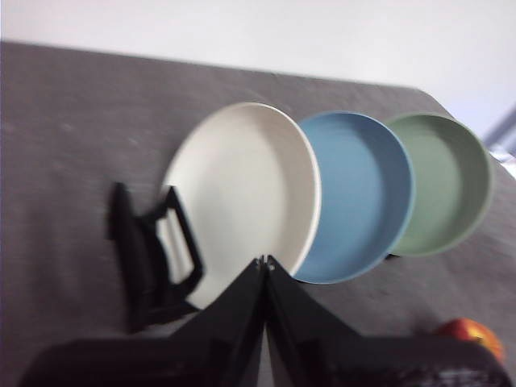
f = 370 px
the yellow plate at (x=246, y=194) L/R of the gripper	Left
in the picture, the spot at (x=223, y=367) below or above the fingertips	Below
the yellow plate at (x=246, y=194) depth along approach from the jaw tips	9 in
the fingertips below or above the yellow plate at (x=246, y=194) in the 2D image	Below
